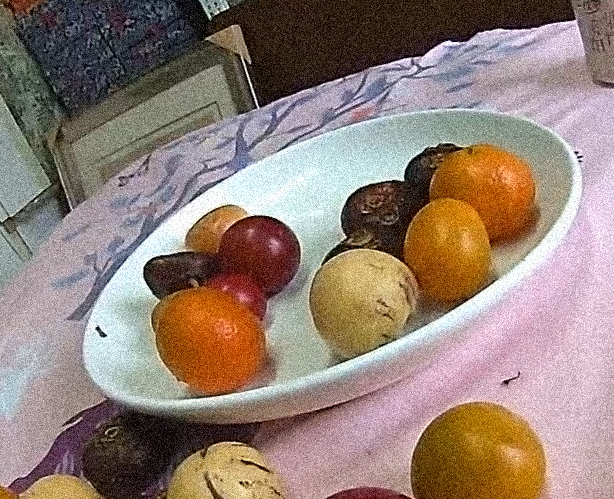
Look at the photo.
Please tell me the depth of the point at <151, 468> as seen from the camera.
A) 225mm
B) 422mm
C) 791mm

A

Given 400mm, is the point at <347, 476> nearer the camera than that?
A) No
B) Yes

B

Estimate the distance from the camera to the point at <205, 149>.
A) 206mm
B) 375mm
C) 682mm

C

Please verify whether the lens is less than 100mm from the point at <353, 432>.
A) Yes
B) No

B

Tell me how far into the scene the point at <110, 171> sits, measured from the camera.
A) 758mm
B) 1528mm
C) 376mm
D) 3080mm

B

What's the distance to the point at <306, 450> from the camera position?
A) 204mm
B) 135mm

A

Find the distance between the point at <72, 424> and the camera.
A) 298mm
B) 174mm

A

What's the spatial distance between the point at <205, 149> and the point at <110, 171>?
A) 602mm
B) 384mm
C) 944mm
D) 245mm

C

